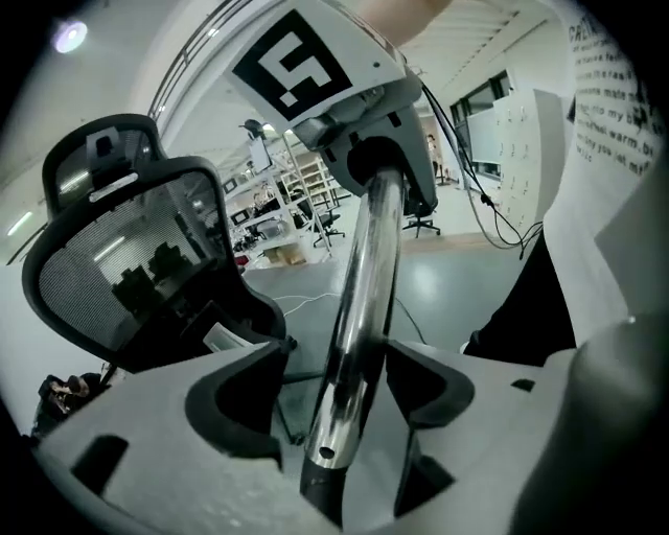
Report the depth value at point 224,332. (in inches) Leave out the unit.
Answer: 13.7
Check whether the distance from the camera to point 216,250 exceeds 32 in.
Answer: no
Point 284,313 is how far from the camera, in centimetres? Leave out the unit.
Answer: 134.9
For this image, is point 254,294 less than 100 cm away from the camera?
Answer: yes
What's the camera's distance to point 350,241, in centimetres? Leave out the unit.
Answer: 297.1
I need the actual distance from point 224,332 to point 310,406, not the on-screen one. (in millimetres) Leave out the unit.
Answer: 668
